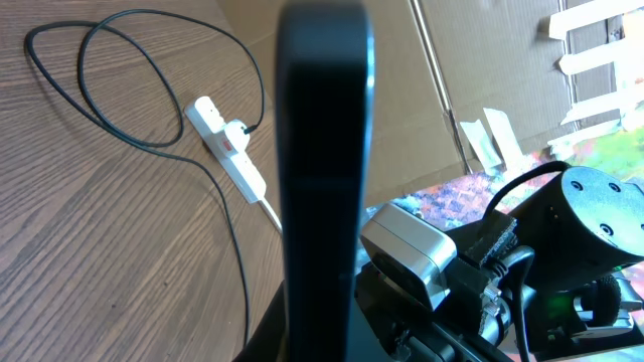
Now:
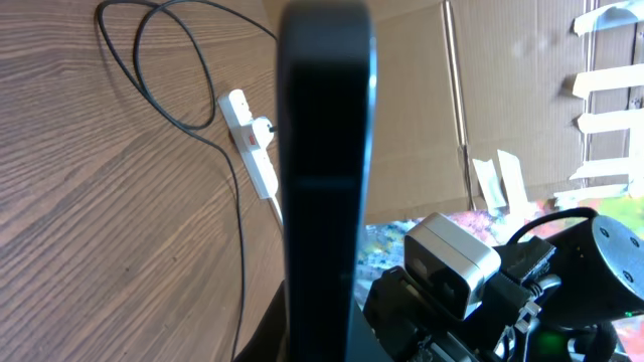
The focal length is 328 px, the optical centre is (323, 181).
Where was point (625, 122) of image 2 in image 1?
[607, 56]
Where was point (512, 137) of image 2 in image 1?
[496, 92]
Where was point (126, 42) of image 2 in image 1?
[67, 69]
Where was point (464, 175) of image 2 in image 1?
[454, 140]
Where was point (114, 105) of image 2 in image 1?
[66, 138]
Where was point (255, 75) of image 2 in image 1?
[221, 79]
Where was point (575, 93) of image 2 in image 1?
[551, 35]
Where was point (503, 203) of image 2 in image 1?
[498, 161]
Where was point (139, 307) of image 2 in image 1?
[134, 341]
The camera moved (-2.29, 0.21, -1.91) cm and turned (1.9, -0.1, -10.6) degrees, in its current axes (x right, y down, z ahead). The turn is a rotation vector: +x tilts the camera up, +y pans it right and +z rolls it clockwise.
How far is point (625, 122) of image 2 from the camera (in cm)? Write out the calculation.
In image 1: (607, 56)
Lens distortion: small
Without the rotation = (607, 56) rotated by (-1.9, 0.1, 10.6) degrees = (622, 122)
Parallax in x = 622 − 625 = -3 px, too small to triangulate
Estimated depth ≈ 83.4 cm
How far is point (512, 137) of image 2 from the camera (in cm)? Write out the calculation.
In image 1: (496, 92)
Lens distortion: small
Without the rotation = (496, 92) rotated by (-1.9, 0.1, 10.6) degrees = (508, 137)
Parallax in x = 508 − 512 = -4 px, too small to triangulate
Estimated depth ≈ 89.2 cm
